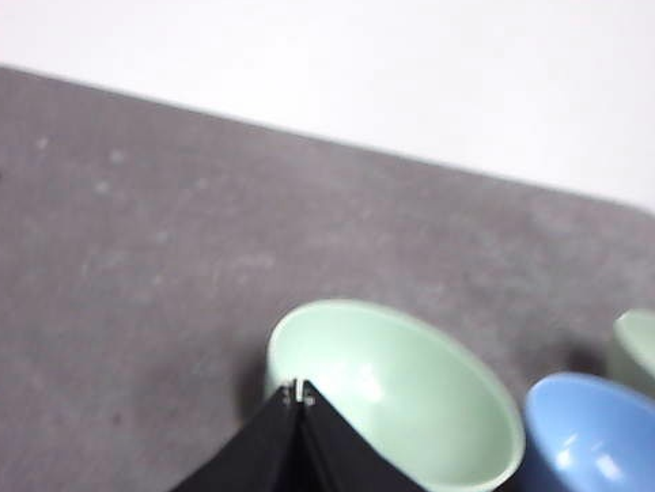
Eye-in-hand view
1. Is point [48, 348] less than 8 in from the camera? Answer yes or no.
no
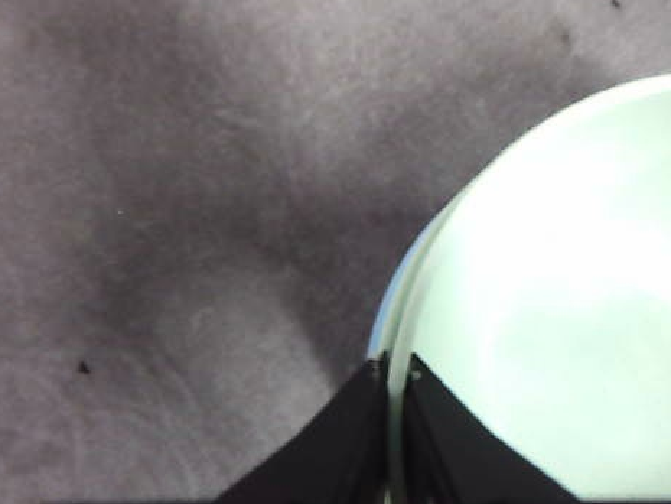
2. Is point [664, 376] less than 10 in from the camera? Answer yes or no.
yes
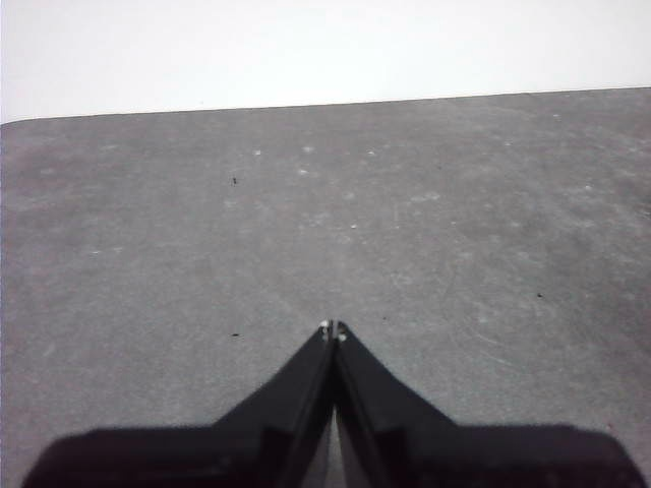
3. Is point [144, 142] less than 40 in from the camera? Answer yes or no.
yes
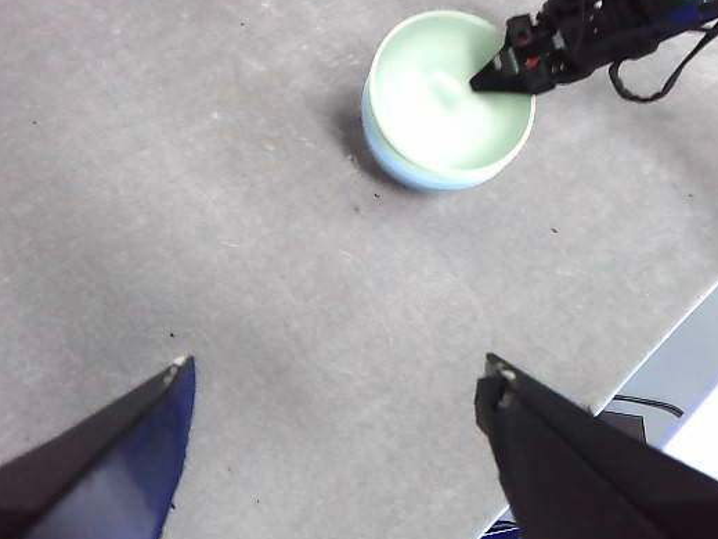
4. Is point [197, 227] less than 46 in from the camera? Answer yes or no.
yes
